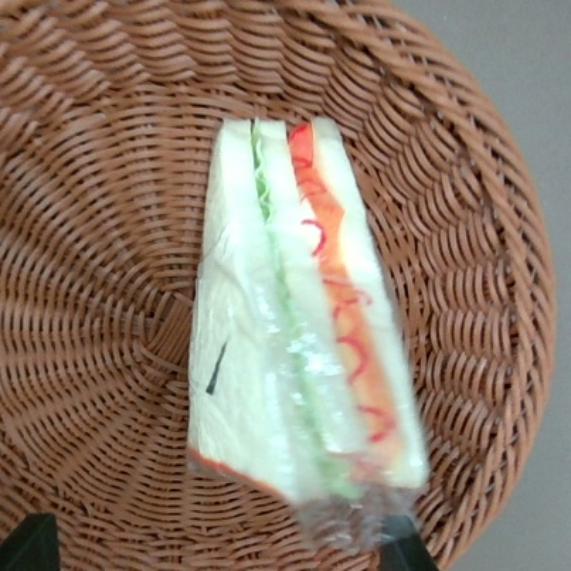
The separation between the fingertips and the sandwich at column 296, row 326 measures 6.2 centimeters.
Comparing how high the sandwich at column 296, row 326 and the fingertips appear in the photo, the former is higher.
